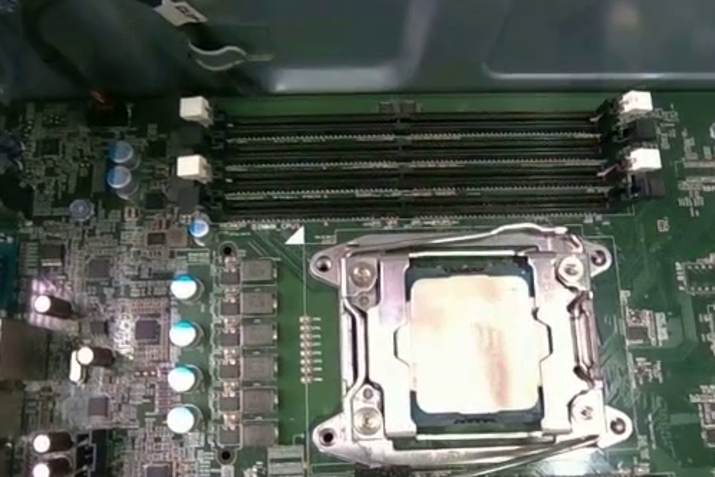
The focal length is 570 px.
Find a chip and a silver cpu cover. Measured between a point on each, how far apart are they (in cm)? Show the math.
Chip: pixel (158, 476), depth ~ 17.6 cm
Silver cpu cover: pixel (461, 345), depth ~ 18.0 cm
Gap in the image plane ~ 10.3 cm
Depth gap = 18.0 - 17.6 = 0.4 cm
Distance = sqrt(gap in the image plane**2 + depth gap**2) = sqrt(10.3**2 + 0.4**2) = 10.3 cm
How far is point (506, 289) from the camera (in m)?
0.184
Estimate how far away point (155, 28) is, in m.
0.167
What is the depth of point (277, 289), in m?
0.190
